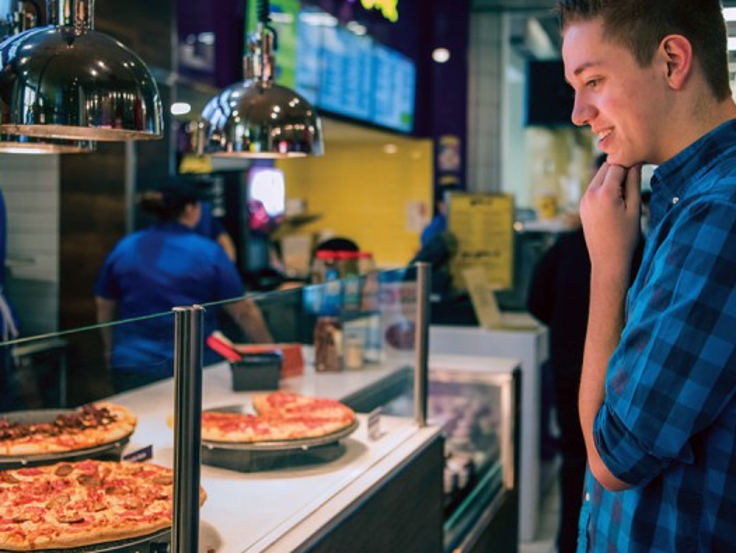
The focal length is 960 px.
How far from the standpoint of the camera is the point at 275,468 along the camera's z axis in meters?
2.40

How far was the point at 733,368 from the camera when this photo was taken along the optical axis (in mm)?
1296

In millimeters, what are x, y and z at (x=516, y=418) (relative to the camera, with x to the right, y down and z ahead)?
(668, 640, 4307)

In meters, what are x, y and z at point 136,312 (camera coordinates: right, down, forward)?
(-1.02, 0.16, 4.21)

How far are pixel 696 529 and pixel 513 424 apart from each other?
2.88m

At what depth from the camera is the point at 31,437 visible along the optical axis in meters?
2.15

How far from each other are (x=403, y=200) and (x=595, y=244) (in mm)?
8741

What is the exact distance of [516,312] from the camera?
6.34 meters

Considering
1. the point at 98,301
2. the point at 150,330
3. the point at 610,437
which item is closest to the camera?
the point at 610,437

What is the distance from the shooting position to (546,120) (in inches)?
382

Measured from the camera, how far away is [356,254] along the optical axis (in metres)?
4.05

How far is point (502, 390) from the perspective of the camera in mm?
4244

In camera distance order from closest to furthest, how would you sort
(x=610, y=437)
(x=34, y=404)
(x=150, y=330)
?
(x=610, y=437) < (x=150, y=330) < (x=34, y=404)

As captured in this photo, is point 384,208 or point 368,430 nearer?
point 368,430

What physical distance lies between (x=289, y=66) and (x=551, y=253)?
2.72m

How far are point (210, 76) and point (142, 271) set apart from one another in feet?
5.97

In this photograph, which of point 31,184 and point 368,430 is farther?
point 31,184

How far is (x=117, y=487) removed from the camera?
1.96 meters

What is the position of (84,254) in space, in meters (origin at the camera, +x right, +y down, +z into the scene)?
(-1.43, -0.11, 4.83)

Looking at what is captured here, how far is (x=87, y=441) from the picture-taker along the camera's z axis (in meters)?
2.18

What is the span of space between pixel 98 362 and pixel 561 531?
328 centimetres

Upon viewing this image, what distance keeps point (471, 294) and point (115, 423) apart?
3.21m

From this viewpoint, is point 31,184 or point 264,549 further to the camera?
point 31,184
